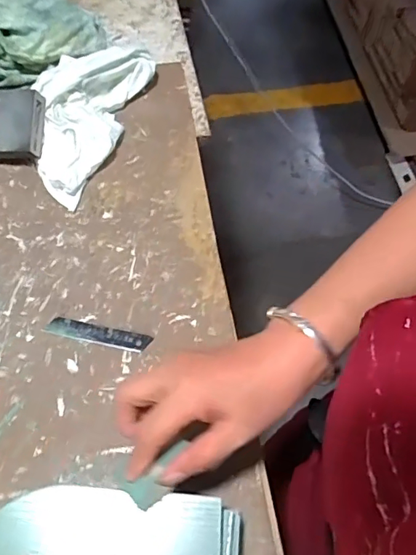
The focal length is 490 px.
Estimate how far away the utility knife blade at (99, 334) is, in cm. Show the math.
Endpoints: (47, 324), (148, 345)
Real span ≈ 9.7 cm
Apparent span = √((148 − 47)² + (345 − 324)²) = 103 px
Depth = focal length × real span ÷ apparent span = 490 × 9.7 ÷ 103 = 46.1 cm
